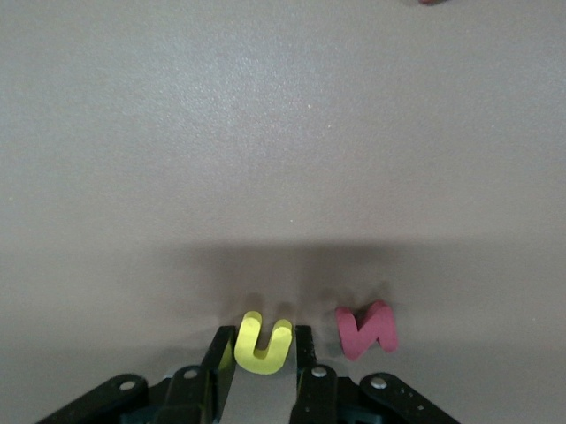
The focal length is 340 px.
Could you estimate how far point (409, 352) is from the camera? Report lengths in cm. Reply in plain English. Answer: 16.0cm, roughly.
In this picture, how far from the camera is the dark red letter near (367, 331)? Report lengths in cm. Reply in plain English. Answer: Looks like 15.1cm.
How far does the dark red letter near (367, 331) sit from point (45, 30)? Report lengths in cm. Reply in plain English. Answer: It's about 18.8cm.
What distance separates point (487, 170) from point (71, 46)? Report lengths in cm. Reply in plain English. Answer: Straight line: 18.8cm.
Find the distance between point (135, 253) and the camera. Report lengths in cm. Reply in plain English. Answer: It's roughly 15.3cm from the lens.
